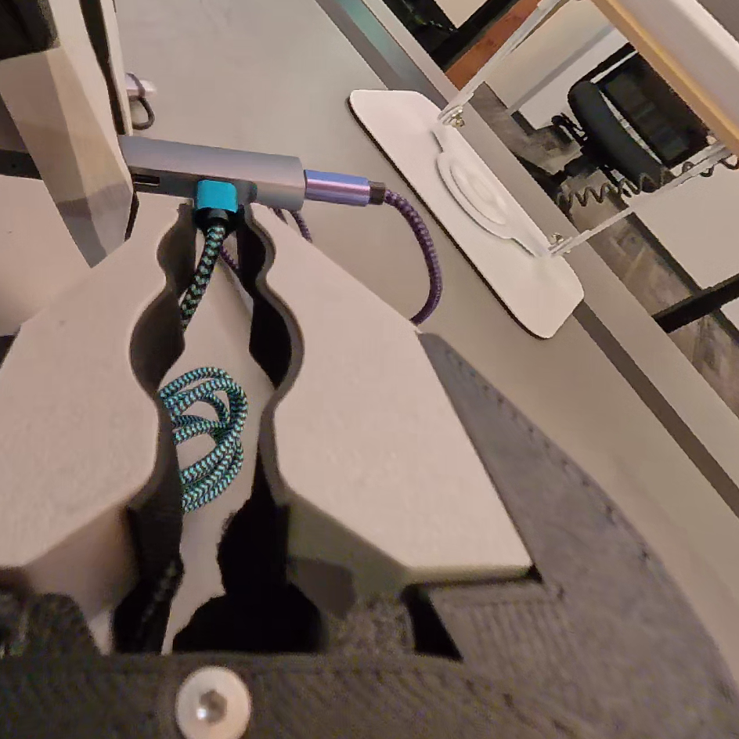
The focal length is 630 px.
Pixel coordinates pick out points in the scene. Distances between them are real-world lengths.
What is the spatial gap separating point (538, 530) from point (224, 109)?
0.314m

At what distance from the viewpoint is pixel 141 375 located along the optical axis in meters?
0.089

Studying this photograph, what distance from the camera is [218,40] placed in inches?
14.27

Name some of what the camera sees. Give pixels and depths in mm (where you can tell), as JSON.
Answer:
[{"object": "teal cable", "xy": [197, 286]}, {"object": "teal plug", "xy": [216, 196], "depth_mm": 140}]

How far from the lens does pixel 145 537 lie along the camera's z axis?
7.1 cm

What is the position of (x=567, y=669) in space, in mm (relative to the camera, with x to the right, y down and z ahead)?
(16, 26, 66)

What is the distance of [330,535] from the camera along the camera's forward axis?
0.072 meters

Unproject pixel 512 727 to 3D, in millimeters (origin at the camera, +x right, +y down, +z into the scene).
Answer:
(9, 27, 57)

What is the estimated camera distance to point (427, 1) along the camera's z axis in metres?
2.170

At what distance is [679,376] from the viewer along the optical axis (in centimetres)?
65.0

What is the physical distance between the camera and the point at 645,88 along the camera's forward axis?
2805mm

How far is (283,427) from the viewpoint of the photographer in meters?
0.081
